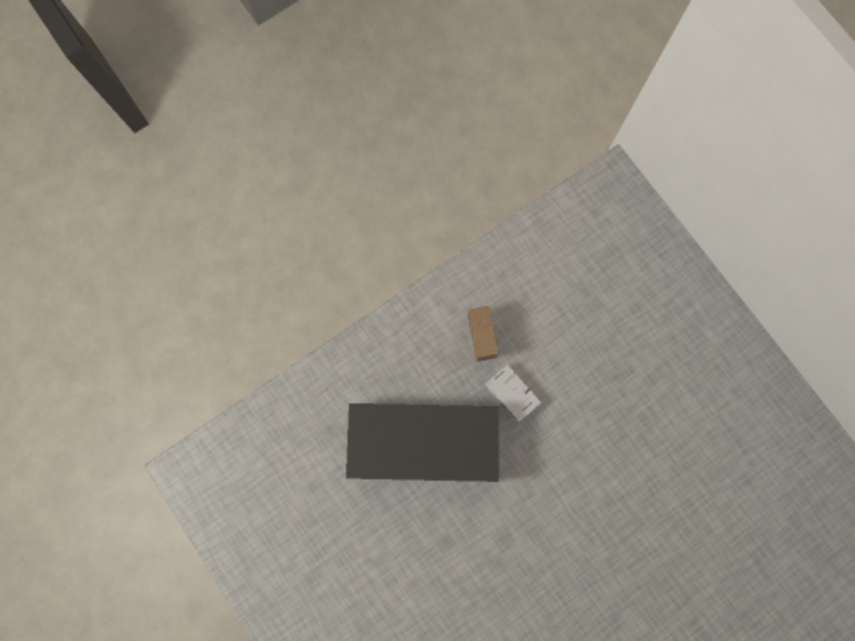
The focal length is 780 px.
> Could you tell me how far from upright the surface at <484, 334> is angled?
~90 deg
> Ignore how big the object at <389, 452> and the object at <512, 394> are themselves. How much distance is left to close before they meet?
~1.1 centimetres
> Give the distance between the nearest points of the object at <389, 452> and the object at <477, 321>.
~7.1 centimetres
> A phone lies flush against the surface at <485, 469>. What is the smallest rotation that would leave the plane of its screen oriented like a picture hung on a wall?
~90 deg
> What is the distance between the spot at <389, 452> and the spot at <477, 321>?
~23.2 centimetres
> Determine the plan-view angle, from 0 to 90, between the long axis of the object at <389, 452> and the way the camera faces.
~86 deg
